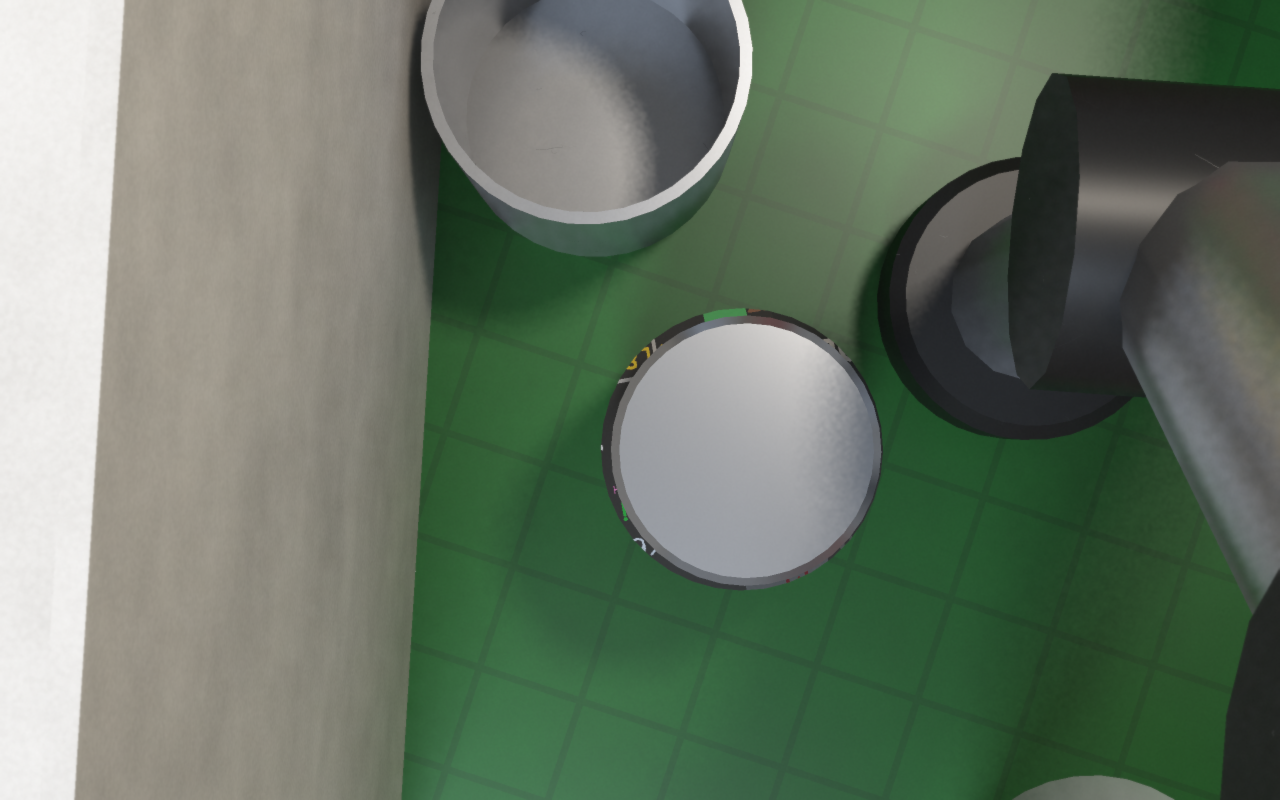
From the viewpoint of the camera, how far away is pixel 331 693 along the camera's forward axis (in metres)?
0.402

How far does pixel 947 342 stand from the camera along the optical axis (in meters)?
0.510

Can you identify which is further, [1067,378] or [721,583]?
[721,583]

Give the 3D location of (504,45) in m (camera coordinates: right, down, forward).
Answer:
(-0.040, -0.104, 0.541)

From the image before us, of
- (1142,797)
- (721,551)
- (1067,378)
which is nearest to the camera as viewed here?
(1067,378)

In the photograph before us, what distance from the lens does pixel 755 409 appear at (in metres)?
0.439

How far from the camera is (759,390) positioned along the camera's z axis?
0.439 meters

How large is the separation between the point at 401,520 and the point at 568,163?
117 millimetres

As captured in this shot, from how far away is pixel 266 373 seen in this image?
1.023 feet

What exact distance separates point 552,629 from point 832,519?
5.24 inches

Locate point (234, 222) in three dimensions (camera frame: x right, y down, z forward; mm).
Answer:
(-62, -27, 281)

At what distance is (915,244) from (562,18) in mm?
124

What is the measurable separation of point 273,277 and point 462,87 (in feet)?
0.730

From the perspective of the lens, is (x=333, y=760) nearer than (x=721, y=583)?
Yes

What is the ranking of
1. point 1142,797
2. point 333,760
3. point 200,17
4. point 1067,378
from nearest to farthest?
point 200,17 < point 1067,378 < point 333,760 < point 1142,797

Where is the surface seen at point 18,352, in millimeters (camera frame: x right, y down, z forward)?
(-73, -6, 217)

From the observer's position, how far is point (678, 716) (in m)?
0.544

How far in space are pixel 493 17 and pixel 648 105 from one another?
0.053 meters

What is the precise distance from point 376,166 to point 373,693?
13.7cm

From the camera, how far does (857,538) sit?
21.42 inches

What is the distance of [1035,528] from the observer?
54.4 cm

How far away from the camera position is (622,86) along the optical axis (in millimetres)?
541
